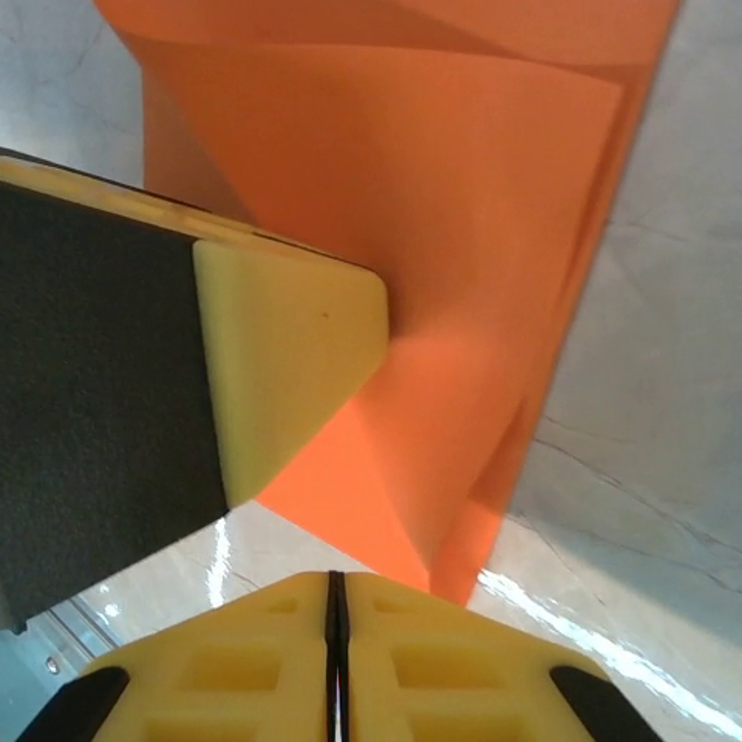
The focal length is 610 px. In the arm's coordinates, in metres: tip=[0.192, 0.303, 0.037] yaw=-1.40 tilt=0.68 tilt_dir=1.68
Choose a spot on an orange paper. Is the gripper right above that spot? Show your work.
Orange paper: at (436, 142)
Going straight down, the gripper lands at: (433, 512)
Error right in the picture ≈ -0.003 m
Error up in the picture ≈ 0.064 m
Picture right, in the arm's axes = (cos(yaw), sin(yaw)) = (cos(-1.40), sin(-1.40)) = (0.170, -0.985)
Picture up, in the arm's axes = (-sin(yaw), cos(yaw)) = (0.985, 0.170)
Move = error right × picture right + error up × picture up = -0.003 × (0.170, -0.985) + 0.064 × (0.985, 0.170) = (0.063, 0.014) m
Goal = tip + move = (0.192, 0.303) + (0.063, 0.014) = (0.255, 0.317) m
Distance to move = √(0.063² + 0.014²) = 0.065 m
Lined up (within 0.02 m)? 0.065 ≥ 0.02, so no
